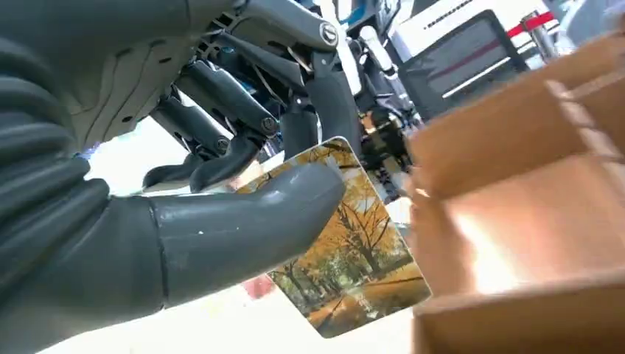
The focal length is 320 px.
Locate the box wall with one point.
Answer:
[531,220]

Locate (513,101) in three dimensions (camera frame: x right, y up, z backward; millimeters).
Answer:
(144, 56, -227)

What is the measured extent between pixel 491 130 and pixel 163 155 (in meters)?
0.745

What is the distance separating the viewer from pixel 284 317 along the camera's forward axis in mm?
394

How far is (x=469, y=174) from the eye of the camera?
26.1 cm

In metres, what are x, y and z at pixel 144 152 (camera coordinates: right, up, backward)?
(-0.418, 0.068, -0.796)

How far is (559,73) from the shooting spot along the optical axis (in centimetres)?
21.1

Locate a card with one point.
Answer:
(346, 257)

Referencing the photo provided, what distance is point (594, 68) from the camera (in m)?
0.203

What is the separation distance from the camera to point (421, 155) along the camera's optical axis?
26.5cm

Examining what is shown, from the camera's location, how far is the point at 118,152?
2.637 feet

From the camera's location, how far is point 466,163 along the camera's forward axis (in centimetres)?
25.7

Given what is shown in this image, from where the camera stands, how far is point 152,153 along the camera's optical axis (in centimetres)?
79.2
